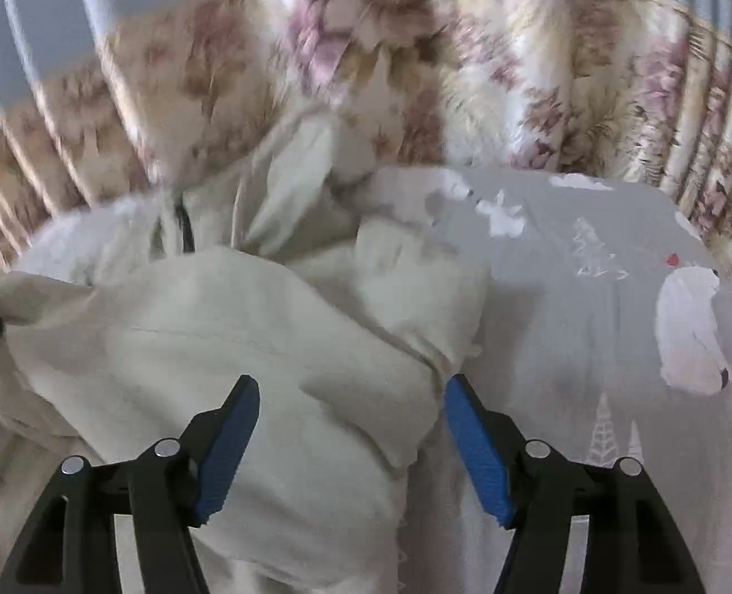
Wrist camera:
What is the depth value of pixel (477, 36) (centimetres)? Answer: 30.6 cm.
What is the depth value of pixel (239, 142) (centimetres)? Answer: 45.4 cm.
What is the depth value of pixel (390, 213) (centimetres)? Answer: 30.1 cm.
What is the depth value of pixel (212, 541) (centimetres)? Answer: 11.7 cm.
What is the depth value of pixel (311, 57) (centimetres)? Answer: 32.2 cm.
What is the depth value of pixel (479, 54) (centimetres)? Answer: 32.3 cm.
